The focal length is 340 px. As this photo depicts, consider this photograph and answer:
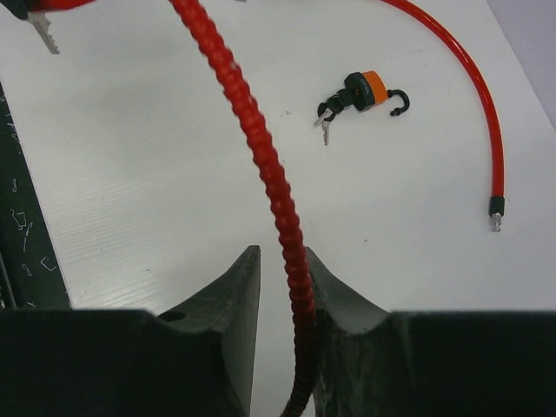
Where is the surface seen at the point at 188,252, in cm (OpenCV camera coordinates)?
(-8.9, 3.8, 32.6)

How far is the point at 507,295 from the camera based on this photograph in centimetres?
42.8

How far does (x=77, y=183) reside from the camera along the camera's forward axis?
1.020 feet

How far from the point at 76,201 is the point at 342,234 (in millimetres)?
268

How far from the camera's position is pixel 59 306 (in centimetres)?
29.1

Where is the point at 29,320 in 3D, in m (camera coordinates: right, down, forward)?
(-0.026, 0.011, 0.034)

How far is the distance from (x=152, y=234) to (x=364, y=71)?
1.098 feet

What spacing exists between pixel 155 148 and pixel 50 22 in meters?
0.166

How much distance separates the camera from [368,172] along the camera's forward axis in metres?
0.410

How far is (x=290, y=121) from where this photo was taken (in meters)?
0.394

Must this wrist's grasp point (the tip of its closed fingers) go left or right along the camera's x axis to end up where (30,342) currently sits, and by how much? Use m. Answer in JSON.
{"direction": "left", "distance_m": 0.024}

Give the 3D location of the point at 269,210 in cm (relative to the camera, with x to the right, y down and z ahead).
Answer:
(-1.2, -0.2, 36.0)

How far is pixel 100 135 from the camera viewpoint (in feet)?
1.073

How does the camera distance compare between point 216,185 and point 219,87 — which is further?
point 219,87

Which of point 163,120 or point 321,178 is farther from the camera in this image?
point 321,178

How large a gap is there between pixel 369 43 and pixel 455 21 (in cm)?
18.2

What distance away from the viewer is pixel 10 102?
31.1cm

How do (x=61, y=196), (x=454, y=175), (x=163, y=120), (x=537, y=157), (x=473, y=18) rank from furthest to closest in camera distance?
(x=473, y=18) > (x=537, y=157) > (x=454, y=175) > (x=163, y=120) > (x=61, y=196)

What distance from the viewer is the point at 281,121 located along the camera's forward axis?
39.0 centimetres

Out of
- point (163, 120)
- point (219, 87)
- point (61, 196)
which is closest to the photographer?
point (61, 196)

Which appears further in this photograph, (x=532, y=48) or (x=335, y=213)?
(x=532, y=48)

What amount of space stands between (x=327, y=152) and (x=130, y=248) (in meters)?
0.235

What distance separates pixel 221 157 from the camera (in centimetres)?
35.8

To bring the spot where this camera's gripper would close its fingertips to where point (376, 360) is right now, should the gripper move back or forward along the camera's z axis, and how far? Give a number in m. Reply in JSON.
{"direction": "back", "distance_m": 0.109}

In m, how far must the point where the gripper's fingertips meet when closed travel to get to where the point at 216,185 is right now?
0.216

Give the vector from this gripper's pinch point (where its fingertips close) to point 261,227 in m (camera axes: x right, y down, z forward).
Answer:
(-0.019, -0.003, 0.204)

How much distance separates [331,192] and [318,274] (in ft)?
0.934
